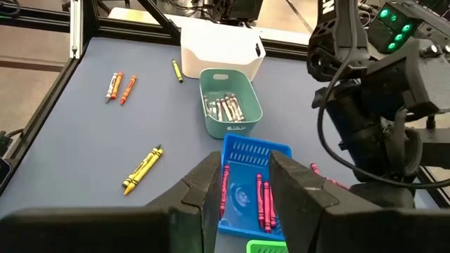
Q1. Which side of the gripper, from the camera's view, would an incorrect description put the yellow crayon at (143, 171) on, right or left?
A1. right

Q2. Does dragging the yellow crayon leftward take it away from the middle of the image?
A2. yes

